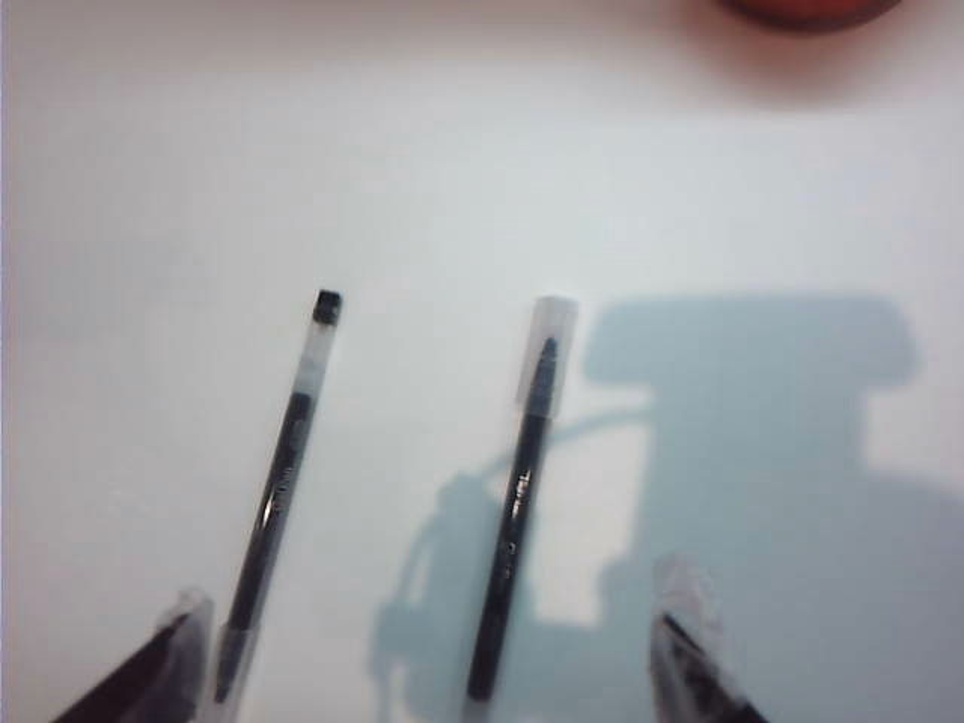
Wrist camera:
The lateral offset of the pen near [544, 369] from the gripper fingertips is 2.3 centimeters to the right.
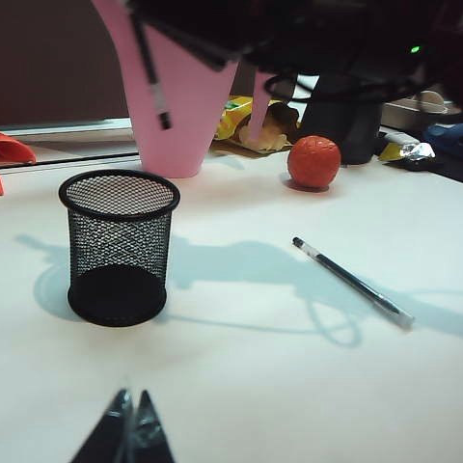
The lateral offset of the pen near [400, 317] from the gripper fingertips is 20.4 centimeters to the right.
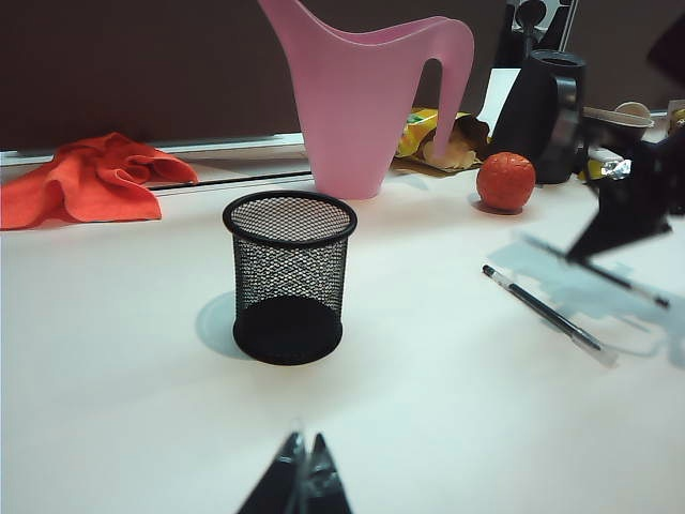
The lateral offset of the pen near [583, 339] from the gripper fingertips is 19.4 centimeters to the right.
